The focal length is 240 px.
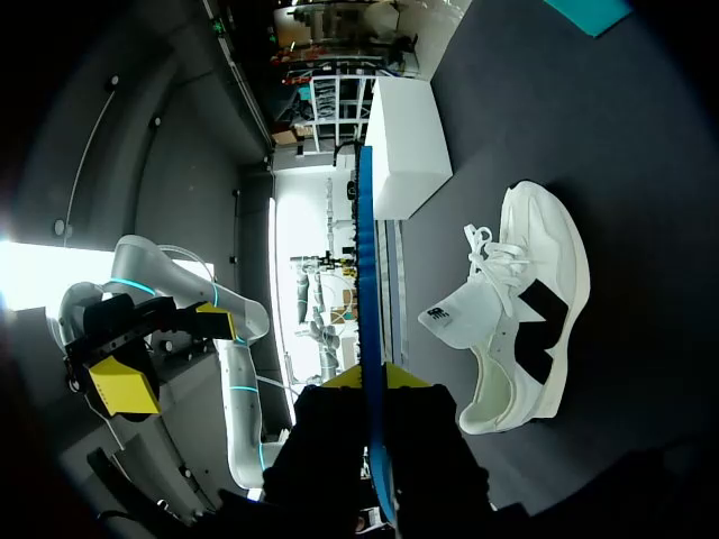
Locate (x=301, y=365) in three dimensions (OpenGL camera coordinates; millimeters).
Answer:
(-1466, -1757, -4263)

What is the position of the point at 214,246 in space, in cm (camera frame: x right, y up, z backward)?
(-290.8, 53.8, -349.7)

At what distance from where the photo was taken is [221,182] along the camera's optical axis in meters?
3.55

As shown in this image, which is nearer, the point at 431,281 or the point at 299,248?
the point at 431,281

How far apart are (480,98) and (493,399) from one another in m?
0.46

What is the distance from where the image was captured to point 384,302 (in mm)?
1411

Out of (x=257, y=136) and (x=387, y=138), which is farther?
(x=257, y=136)

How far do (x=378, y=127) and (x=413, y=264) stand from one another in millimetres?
453

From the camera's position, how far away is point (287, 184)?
14.937 feet

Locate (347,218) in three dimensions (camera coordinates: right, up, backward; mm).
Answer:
(-508, 1039, -4124)

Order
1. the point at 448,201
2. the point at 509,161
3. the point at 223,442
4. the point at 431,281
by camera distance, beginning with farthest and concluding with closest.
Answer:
the point at 223,442, the point at 431,281, the point at 448,201, the point at 509,161

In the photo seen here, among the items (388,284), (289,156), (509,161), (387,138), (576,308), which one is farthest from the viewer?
(289,156)

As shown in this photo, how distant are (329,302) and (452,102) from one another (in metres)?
4.15

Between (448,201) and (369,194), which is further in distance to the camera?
(448,201)

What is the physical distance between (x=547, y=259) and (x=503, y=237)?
0.06 meters

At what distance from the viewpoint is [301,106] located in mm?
2804

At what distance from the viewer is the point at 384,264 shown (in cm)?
137.7

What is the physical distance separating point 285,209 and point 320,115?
2.11 metres

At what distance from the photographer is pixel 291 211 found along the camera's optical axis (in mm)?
4541

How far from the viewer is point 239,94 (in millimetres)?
2545

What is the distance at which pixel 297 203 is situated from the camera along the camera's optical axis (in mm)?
4532

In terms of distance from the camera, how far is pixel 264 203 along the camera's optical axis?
446.4 centimetres

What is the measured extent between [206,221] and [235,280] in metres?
1.49
